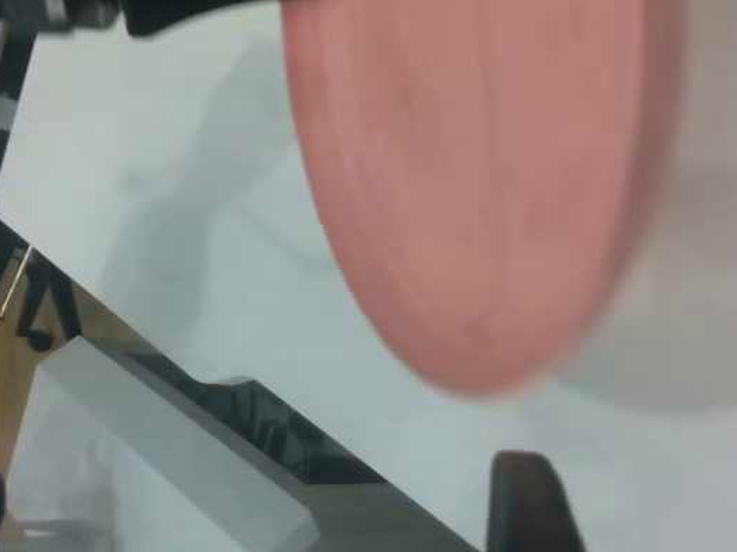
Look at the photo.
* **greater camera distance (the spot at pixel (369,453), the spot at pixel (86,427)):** spot at pixel (86,427)
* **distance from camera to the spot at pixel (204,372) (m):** 0.5
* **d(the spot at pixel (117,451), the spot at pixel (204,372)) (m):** 0.8
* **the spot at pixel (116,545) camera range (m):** 1.3
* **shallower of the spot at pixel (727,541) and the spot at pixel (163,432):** spot at pixel (727,541)
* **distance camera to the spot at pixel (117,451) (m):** 1.3
